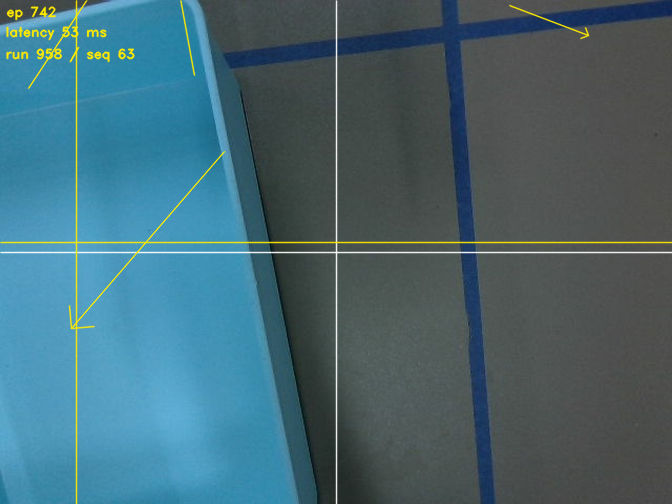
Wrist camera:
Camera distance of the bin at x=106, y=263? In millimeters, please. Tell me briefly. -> About 329 millimeters from the camera.
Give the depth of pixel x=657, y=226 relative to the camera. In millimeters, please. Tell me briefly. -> Roughly 320 millimeters from the viewpoint.
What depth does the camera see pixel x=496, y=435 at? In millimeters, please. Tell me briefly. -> Maybe 340 millimeters.
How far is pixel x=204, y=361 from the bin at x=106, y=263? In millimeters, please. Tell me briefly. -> 94 millimeters or so.
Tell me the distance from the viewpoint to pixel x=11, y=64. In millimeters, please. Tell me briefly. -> 248 millimeters, roughly.
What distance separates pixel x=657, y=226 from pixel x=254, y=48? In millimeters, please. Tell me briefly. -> About 290 millimeters.
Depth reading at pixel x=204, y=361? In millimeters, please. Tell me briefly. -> 335 millimeters or so.
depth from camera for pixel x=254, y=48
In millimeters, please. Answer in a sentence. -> I'd say 313 millimeters.
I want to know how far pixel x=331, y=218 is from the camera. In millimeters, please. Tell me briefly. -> Somewhere near 325 millimeters.
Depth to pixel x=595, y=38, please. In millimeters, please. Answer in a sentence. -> Pixel x=595, y=38 sits about 308 millimeters away.
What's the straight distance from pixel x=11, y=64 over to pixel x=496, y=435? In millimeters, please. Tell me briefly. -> Approximately 371 millimeters.
